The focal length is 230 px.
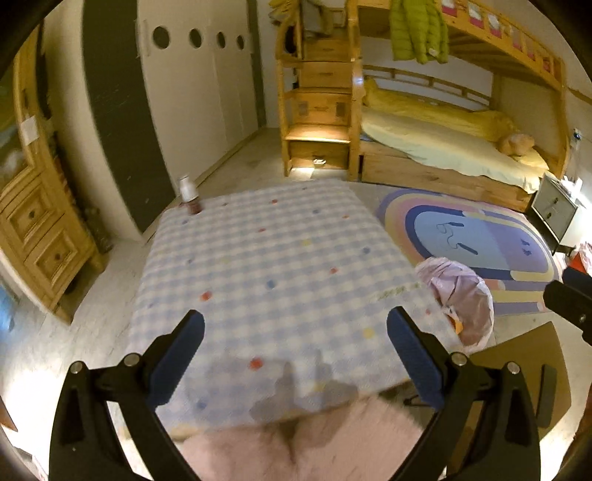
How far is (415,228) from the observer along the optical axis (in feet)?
3.391

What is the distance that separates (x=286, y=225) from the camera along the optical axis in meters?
0.419

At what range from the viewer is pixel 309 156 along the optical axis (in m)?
1.483

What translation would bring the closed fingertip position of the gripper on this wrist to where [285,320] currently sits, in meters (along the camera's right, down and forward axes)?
(-0.012, 0.053, 0.147)

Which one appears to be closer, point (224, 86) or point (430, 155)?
point (430, 155)

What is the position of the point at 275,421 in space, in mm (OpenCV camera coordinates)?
(-20, 176, 186)

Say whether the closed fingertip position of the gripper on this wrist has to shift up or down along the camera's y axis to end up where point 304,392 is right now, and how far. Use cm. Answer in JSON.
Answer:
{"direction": "down", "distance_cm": 11.6}

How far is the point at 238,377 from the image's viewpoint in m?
0.223

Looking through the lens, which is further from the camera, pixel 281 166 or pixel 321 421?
pixel 281 166

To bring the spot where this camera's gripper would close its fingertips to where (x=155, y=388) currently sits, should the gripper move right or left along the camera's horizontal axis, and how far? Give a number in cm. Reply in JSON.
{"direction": "left", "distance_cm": 4.9}

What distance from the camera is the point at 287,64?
1.075 metres

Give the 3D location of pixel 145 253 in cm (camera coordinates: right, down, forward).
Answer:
(-79.3, 1.7, 101.8)

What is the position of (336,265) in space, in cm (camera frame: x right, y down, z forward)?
(6.2, 2.3, 34.1)

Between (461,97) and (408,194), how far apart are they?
193.6cm

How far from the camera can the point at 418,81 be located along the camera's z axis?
1740mm

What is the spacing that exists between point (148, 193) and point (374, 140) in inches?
52.09

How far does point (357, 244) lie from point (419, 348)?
11.98 inches

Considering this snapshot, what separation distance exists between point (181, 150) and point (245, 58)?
53.00 inches

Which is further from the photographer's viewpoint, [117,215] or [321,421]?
[117,215]

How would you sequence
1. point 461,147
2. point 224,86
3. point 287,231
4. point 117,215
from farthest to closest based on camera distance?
point 224,86 → point 461,147 → point 117,215 → point 287,231

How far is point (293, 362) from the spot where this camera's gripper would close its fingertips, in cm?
14.1

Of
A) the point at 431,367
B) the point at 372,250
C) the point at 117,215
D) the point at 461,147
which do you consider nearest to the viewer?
the point at 431,367

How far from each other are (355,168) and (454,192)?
0.716 meters

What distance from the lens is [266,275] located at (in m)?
0.334

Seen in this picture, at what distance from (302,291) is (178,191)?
1.295 meters

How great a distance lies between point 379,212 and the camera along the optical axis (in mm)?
1143

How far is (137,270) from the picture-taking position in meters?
0.934
